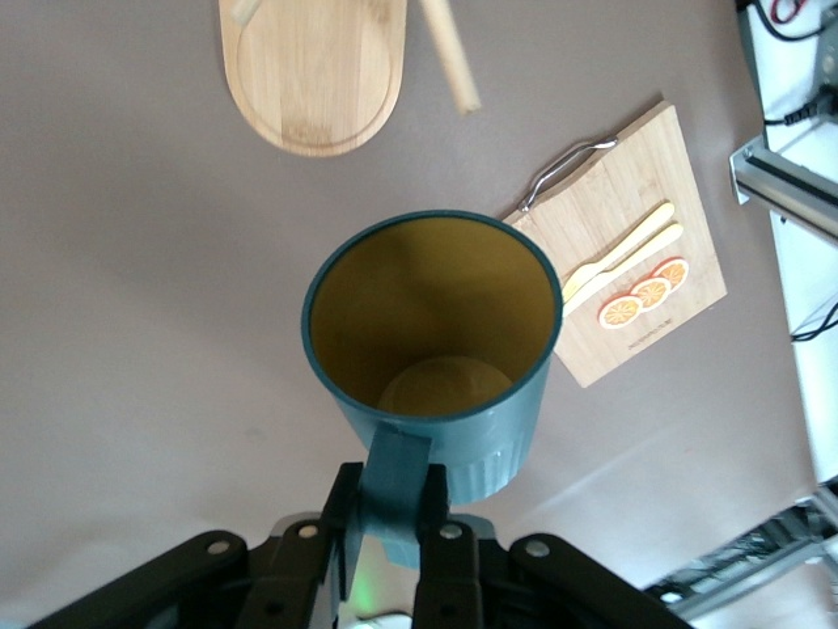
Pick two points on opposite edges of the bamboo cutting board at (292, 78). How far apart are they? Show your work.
True size ≈ 13.6 cm
Endpoints: (227, 78), (401, 78)
Size in the image = 401 - 227 = 174 px
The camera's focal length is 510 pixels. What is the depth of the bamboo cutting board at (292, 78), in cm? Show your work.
Depth = focal length · true size / size in the image = 510 · 13.6 / 174 = 39.9 cm
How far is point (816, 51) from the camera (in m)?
0.533
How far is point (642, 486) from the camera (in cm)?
104.8
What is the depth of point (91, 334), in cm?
49.1
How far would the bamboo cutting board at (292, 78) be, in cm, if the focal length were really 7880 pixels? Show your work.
Depth = focal length · true size / size in the image = 7880 · 13.6 / 174 = 615.9 cm
